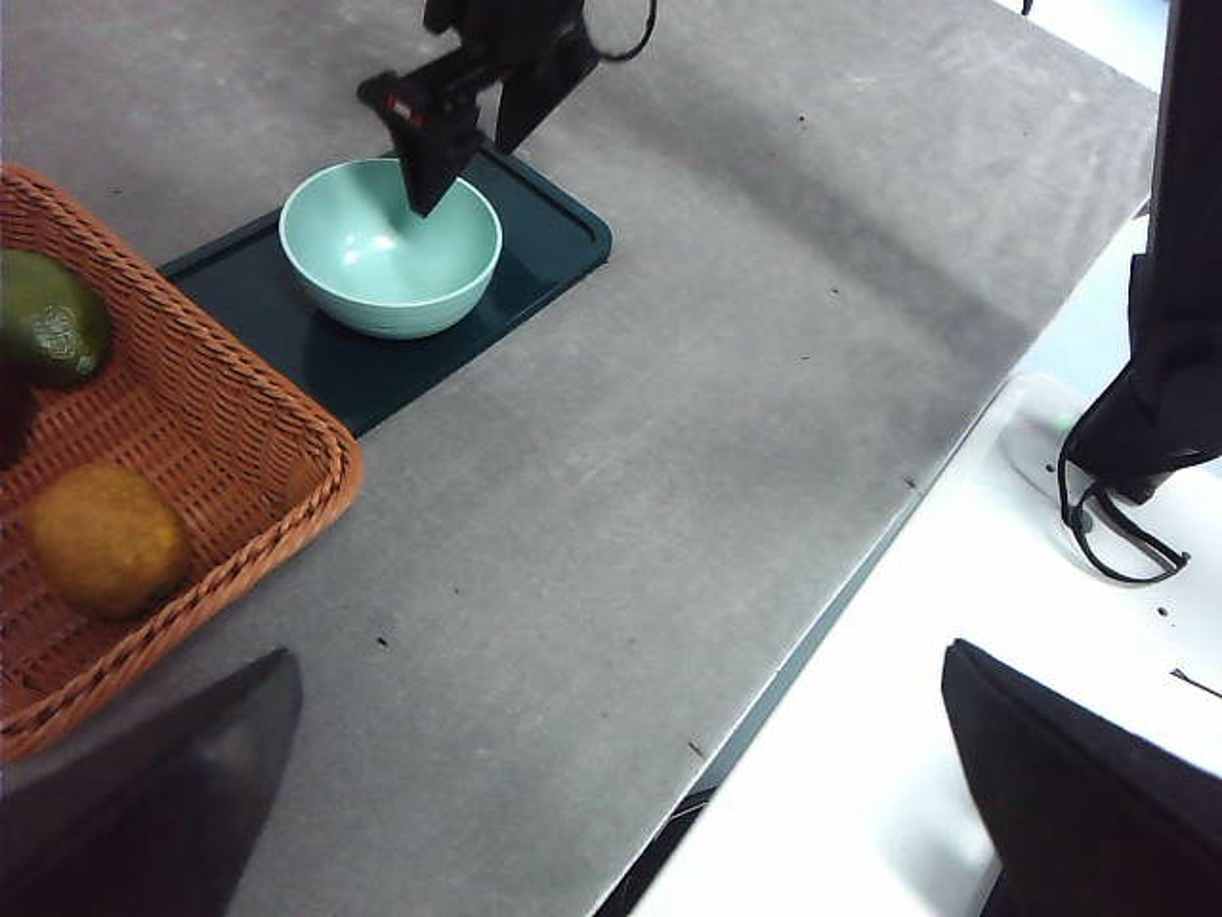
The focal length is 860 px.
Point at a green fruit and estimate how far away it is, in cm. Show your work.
Pixel: (48, 316)
Edge pixels: (55, 260), (55, 384)
Span in pixels = 384 - 260 = 124 px
Real span ~ 6.1 cm
Depth = focal length * real span / span in pixels = 860 * 6.1 / 124 = 42.3 cm
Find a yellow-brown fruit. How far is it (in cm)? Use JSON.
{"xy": [105, 541], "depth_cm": 36.2}
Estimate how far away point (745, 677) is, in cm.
43.7
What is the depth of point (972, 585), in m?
0.49
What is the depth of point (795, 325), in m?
0.59
